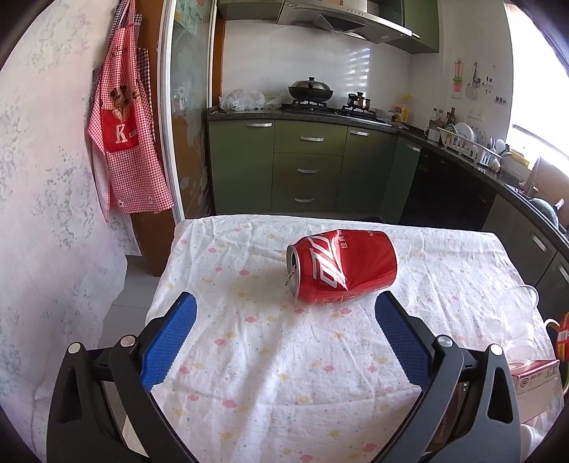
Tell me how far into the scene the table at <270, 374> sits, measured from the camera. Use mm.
about 157 millimetres

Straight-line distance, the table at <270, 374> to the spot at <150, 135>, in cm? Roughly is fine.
about 77 centimetres

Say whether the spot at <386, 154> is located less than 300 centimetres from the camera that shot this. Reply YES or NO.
YES

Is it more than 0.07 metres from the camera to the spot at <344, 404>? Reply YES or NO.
YES

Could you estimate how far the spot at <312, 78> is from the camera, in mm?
about 1264 millimetres

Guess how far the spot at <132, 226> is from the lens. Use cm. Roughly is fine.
about 86 centimetres

